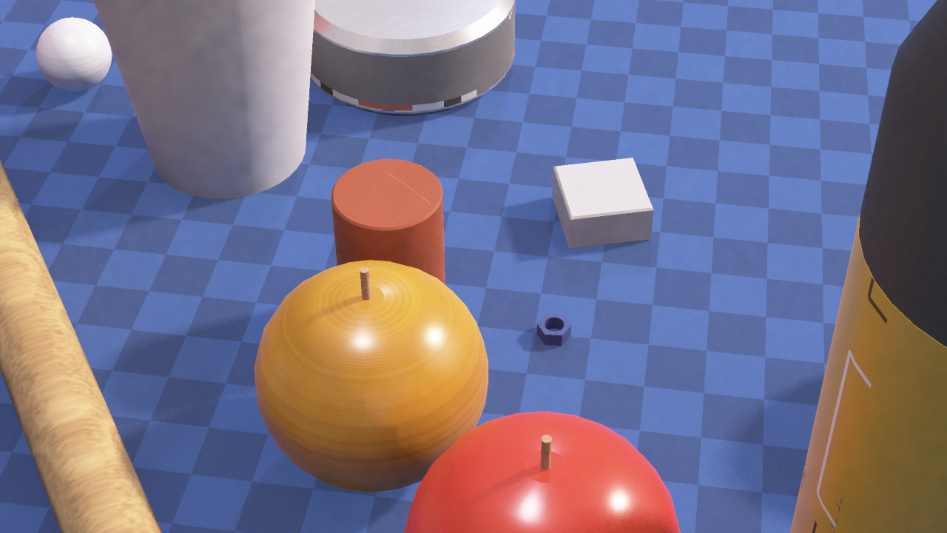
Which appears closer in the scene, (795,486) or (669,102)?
(795,486)

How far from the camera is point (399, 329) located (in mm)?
409

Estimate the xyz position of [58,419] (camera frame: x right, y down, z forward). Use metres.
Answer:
(-0.119, 0.044, 0.432)

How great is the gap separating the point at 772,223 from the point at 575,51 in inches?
4.90

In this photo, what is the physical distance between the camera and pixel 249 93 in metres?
0.510

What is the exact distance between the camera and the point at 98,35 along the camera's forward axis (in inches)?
22.87

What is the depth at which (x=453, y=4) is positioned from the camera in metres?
0.574

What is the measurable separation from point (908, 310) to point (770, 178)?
0.274 m

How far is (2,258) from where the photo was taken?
1.585ft

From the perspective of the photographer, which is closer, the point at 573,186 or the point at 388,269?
the point at 388,269

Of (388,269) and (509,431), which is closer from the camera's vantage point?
(509,431)

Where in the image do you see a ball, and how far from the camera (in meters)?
(74, 54), 0.574 meters

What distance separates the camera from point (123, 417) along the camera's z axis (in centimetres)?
46.7

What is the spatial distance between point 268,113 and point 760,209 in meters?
0.176

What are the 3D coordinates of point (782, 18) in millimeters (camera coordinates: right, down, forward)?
(128, -103, 629)

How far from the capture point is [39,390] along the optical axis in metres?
0.442

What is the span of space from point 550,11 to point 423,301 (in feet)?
0.817

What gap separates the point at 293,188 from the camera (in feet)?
1.800
